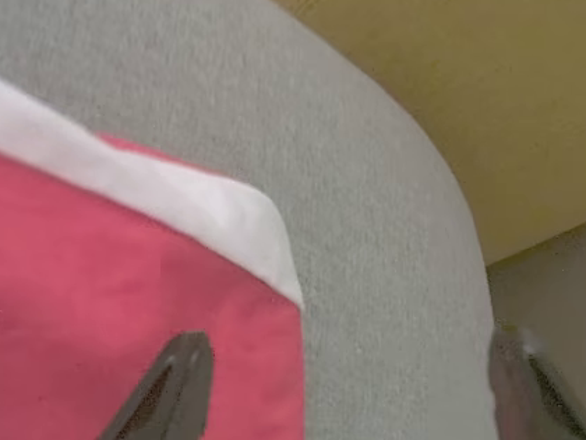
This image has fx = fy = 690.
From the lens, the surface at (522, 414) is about 8.4 cm away.
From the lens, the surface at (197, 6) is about 27.7 cm away.
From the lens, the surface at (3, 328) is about 15.5 cm away.
